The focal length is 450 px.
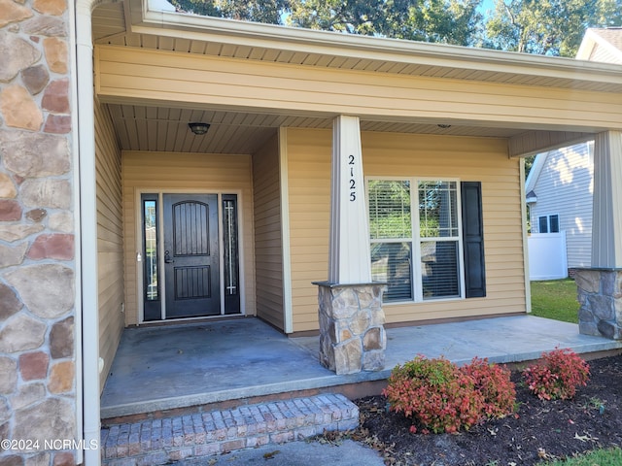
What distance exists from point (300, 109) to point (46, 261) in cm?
226

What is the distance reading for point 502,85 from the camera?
14.3 ft

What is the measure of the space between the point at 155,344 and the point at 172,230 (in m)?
1.90

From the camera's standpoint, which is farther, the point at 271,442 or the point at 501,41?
the point at 501,41

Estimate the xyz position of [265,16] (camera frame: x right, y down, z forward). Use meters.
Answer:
(-1.58, -7.55, 15.66)

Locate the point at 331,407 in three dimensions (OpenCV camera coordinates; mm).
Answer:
(151, 1265, 3254)

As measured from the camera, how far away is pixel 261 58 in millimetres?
3586

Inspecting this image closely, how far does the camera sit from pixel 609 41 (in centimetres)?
1326

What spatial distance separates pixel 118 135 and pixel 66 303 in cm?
355

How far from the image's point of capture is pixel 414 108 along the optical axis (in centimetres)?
407

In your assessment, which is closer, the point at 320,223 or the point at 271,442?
the point at 271,442

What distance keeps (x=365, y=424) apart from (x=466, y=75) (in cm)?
316

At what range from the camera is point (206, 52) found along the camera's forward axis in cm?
344

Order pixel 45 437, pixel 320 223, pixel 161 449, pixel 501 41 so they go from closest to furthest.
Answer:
pixel 45 437, pixel 161 449, pixel 320 223, pixel 501 41

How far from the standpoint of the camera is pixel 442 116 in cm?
416

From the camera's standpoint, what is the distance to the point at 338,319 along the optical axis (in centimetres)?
369

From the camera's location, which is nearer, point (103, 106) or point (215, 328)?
point (103, 106)

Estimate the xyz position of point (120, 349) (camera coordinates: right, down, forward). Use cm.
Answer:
(-201, 124, 475)

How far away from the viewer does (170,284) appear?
6.36 m

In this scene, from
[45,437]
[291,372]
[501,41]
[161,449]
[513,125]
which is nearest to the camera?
[45,437]

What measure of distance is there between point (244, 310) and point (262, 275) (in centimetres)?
73

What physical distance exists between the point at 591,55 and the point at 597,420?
14.9 meters

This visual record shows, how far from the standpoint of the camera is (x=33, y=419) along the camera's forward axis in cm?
225
